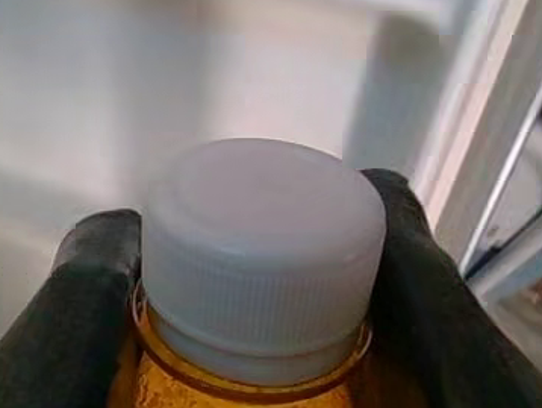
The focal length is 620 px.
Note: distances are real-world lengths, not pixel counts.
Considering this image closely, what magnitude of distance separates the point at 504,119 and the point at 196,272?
0.816 ft

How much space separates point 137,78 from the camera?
362 mm

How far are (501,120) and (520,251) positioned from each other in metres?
0.329

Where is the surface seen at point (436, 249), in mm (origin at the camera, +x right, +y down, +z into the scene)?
(21, 6, 80)

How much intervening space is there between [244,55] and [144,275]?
11.06 inches

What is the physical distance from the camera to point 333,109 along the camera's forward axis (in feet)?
1.144

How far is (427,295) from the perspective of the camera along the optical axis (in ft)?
0.233

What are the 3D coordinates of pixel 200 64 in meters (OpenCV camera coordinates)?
(-0.041, -0.080, 0.348)

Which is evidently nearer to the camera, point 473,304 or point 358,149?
point 473,304

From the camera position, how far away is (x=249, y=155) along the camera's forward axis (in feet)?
0.264

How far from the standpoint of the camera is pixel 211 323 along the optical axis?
2.62 inches

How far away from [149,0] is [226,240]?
11.58 inches

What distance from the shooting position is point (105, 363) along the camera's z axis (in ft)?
0.196

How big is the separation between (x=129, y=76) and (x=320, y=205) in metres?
0.315

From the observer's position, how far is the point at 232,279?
0.064 meters

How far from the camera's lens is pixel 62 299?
0.066 metres

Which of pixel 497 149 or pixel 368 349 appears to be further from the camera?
pixel 497 149

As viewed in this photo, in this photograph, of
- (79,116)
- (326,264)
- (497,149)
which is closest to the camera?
(326,264)

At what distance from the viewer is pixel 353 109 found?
0.345 meters

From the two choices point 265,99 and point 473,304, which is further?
point 265,99

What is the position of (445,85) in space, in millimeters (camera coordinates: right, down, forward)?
(86, -59, 315)

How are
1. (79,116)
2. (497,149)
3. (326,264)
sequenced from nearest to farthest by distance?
(326,264) < (497,149) < (79,116)

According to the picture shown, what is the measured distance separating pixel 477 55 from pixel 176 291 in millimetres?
263
